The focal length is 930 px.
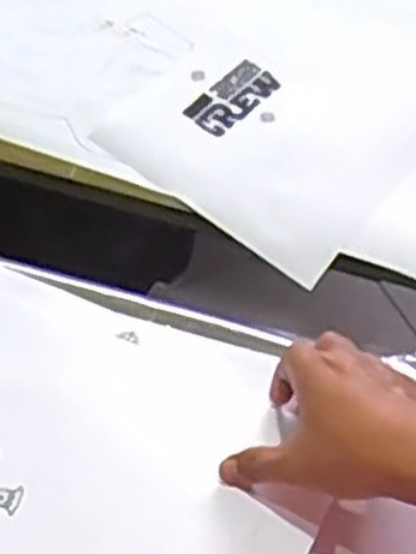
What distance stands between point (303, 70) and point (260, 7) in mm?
68

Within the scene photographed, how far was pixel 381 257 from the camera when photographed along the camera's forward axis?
647 mm

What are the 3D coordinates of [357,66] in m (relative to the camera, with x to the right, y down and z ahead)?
(0.115, -0.160, 0.757)

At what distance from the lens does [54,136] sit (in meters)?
0.70

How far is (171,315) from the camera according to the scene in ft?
2.01

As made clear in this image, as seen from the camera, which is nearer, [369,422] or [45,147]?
[369,422]

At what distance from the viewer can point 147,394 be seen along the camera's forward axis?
0.57 metres

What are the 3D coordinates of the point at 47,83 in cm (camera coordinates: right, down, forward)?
(-12.2, -14.4, 73.3)

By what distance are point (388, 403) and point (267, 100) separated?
320 millimetres

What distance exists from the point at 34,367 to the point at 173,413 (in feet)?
0.31

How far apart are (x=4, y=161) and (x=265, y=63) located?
214 mm

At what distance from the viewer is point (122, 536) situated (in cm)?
50.9

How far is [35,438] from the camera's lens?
550 mm

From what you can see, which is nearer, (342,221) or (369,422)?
(369,422)

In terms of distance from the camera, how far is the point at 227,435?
0.55 metres

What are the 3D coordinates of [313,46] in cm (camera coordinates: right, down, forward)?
(8.1, -17.7, 76.4)

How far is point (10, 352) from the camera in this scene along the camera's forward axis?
58.7 cm

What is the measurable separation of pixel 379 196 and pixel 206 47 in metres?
0.18

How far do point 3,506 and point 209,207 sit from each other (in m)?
0.26

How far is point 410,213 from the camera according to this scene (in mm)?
676
